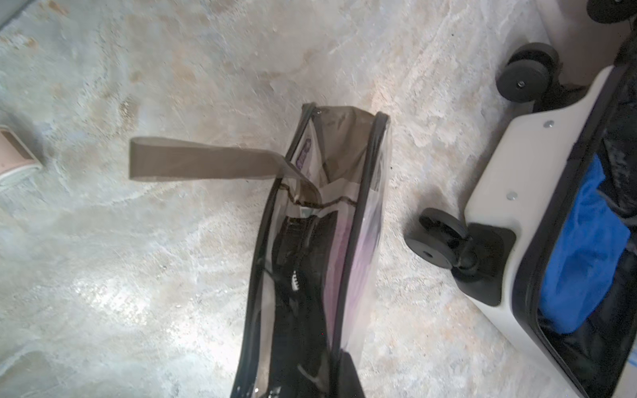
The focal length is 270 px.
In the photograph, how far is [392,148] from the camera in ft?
1.018

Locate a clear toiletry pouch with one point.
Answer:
(328, 200)

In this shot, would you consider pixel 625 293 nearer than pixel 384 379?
No

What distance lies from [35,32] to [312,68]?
0.648 feet

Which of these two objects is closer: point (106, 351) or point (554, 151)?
point (106, 351)

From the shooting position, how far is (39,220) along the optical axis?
0.190m

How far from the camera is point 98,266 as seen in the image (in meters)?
0.206

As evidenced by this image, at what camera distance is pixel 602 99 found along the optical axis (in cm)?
27.6

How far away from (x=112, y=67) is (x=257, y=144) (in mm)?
113

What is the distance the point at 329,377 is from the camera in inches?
2.96

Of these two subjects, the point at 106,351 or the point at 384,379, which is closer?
the point at 106,351

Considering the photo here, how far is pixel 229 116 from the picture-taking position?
0.236 meters

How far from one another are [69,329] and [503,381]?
61.7cm

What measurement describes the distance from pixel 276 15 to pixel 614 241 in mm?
554

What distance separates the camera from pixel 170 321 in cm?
23.0

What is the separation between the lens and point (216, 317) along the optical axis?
24.5cm

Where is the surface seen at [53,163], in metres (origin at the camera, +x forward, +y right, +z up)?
(0.191, -0.183, 0.023)

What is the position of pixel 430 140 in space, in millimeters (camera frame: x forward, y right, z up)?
(336, 143, 69)
